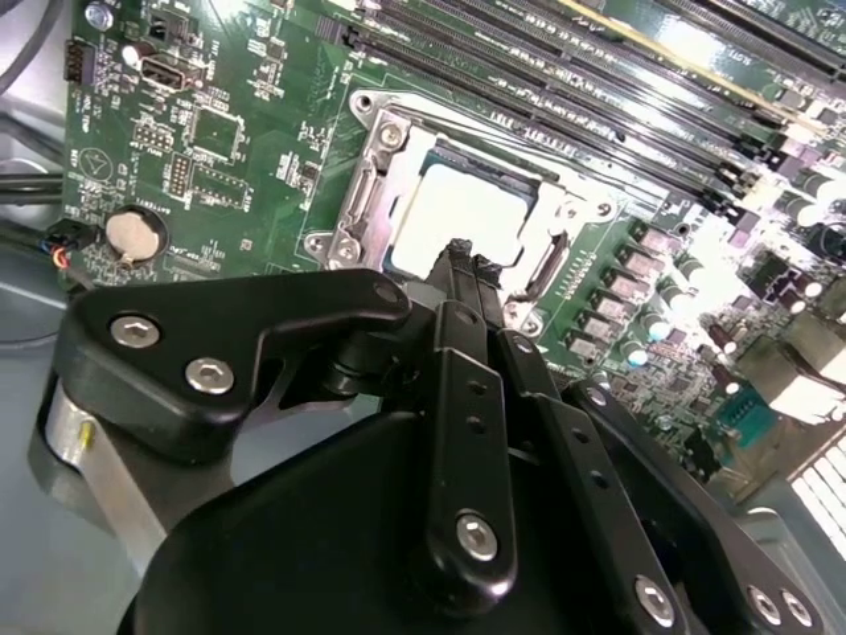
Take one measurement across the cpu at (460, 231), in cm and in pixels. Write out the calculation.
Physical span ≈ 4.3 cm
Endpoints: (409, 211), (516, 254)
Apparent span = √((516 - 409)² + (254 - 211)²) = 115 px
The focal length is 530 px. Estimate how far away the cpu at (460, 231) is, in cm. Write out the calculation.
Depth = focal length · physical span / apparent span = 530 · 4.3 / 115 = 19.8 cm
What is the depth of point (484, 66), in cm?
16.8
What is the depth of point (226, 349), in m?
0.077
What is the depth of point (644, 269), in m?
0.199
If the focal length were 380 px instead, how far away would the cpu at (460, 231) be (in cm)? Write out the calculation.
Depth = focal length · physical span / apparent span = 380 · 4.3 / 115 = 14.2 cm
